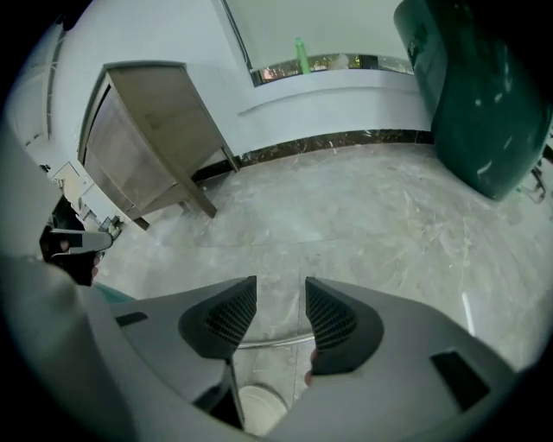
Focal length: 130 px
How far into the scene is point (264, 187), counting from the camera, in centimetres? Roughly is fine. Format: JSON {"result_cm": 61}
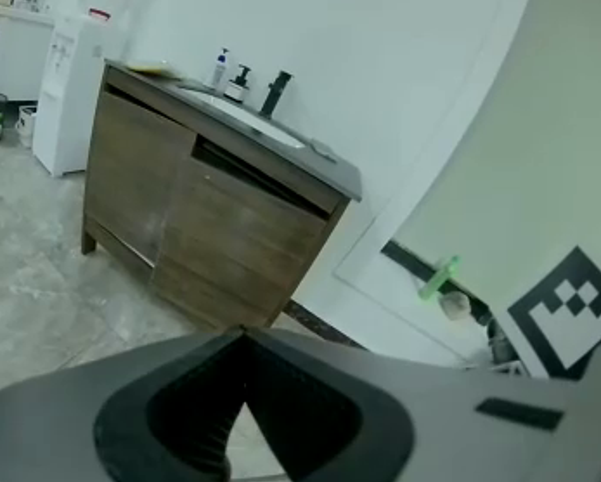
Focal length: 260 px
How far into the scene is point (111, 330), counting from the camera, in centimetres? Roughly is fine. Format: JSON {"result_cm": 73}
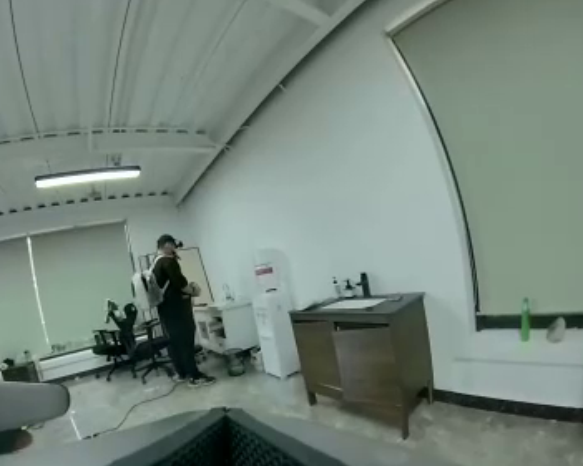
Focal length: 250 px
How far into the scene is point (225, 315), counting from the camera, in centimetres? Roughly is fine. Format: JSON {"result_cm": 269}
